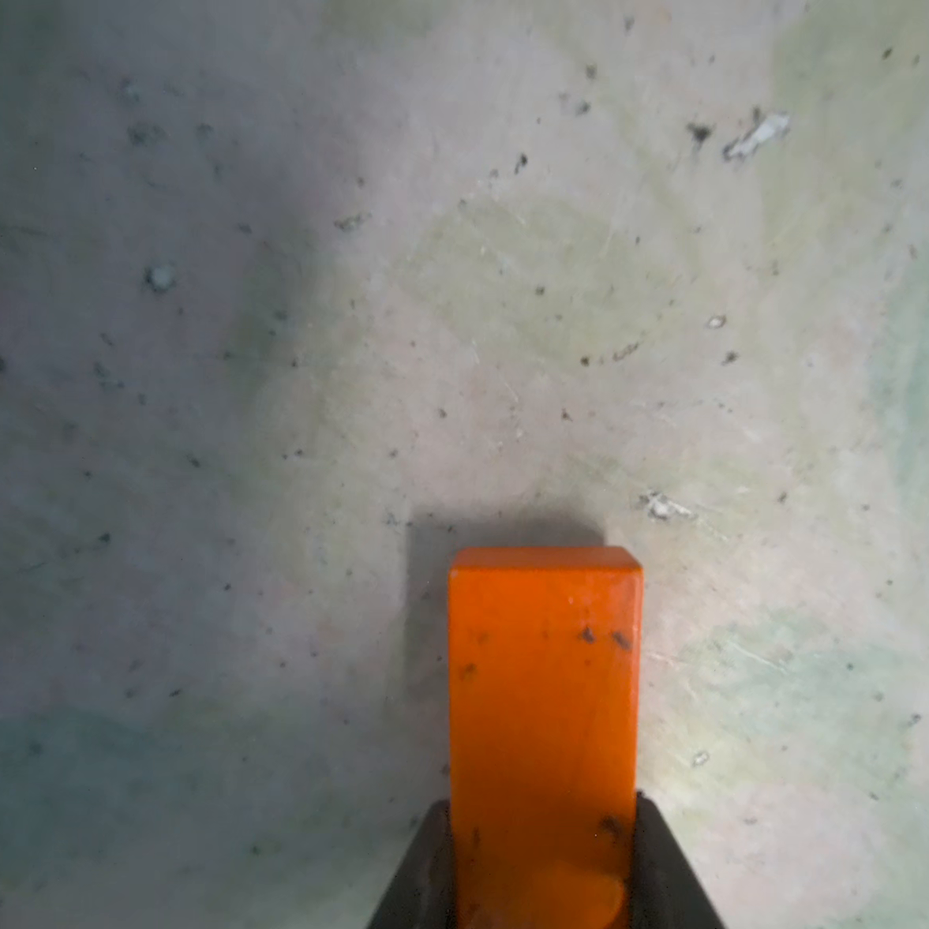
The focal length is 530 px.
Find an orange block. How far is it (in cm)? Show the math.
Position in the image: (545, 609)
Endpoints: (451, 747), (635, 747)
Size in pixels = 635 - 451 = 184 px
Real size ≈ 2.7 cm
Distance from the camera = focal length · real size / size in pixels = 530 · 2.7 / 184 = 7.8 cm
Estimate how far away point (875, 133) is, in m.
0.086
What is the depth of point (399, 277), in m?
0.084
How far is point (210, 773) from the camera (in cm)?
9.2
